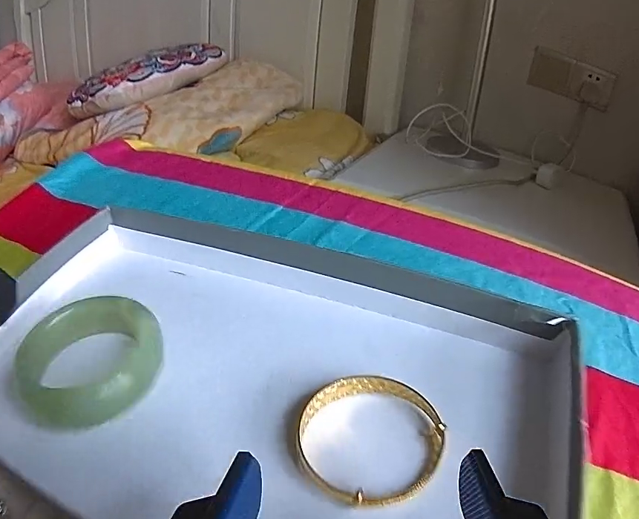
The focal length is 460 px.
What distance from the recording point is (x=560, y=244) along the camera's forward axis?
612 mm

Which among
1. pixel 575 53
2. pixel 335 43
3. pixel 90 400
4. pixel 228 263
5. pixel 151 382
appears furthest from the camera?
pixel 335 43

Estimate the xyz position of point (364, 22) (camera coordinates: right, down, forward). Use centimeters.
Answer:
(8.5, -53.0, 91.3)

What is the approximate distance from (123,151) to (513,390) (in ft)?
1.398

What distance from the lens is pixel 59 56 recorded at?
137.0cm

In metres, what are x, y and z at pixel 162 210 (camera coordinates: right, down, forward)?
(-0.121, -0.042, 0.341)

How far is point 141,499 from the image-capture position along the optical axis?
152mm

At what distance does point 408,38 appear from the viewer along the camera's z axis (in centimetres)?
89.2

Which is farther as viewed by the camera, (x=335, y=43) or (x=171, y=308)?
(x=335, y=43)

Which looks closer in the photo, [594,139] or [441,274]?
[441,274]

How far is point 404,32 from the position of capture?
0.869m

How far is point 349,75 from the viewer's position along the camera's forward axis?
0.987 metres

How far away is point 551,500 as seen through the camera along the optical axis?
0.451 ft

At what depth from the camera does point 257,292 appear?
0.255 m

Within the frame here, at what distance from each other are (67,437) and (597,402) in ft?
0.856

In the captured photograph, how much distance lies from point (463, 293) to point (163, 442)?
0.157 meters

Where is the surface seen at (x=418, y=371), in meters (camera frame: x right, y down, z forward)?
(0.047, 0.053, 0.210)

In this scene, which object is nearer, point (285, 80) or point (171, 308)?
point (171, 308)

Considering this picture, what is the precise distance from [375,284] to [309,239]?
0.081 metres

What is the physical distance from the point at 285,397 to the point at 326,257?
0.079 metres

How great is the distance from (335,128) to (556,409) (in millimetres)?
838

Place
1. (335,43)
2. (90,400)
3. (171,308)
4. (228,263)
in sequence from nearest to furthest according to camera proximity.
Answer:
(90,400), (171,308), (228,263), (335,43)

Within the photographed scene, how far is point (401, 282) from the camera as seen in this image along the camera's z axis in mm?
231
